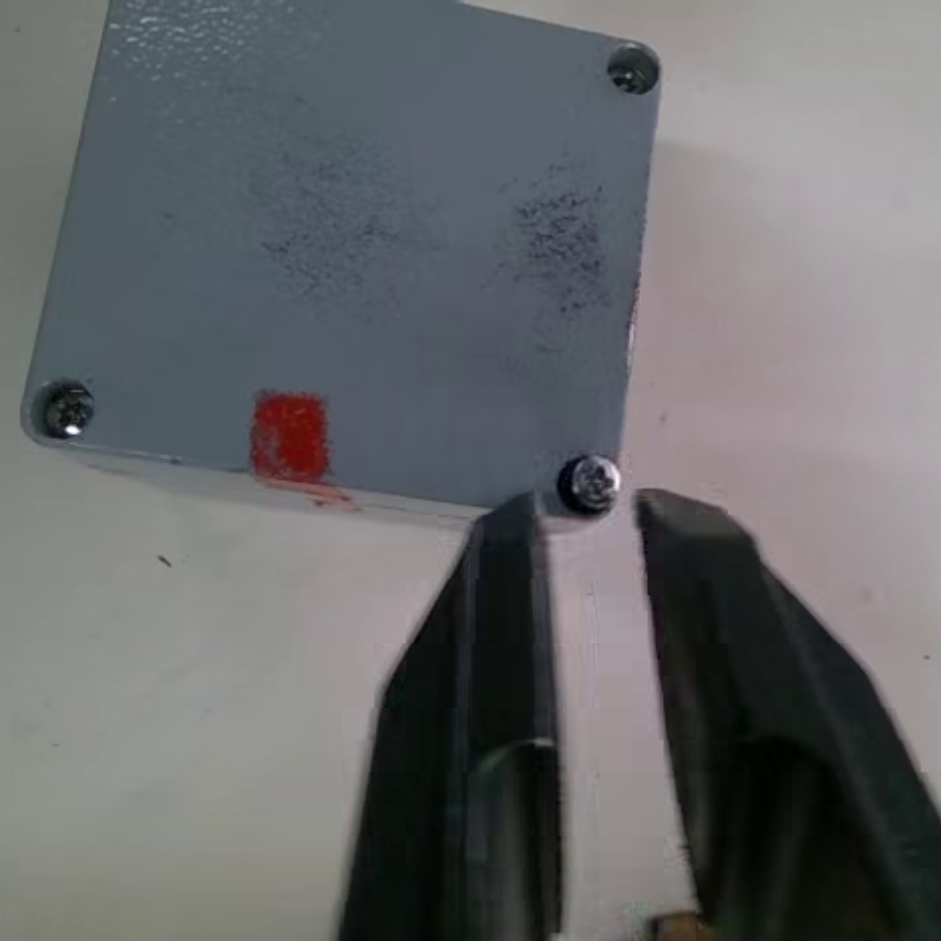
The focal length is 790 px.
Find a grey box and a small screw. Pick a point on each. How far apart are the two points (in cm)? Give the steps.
Grey box: pixel (344, 280), depth: about 11.0 cm
Small screw: pixel (590, 477), depth: about 11.0 cm
Gap in the image plane: about 4.4 cm
Depth gap = 11.0 - 11.0 = 0.0 cm
Distance = sqrt(gap in the image plane^2 + depth gap^2) = sqrt(4.4^2 + 0.0^2) = 4.4 cm
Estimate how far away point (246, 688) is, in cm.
14.7
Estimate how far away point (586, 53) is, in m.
0.119
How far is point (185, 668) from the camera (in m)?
0.147
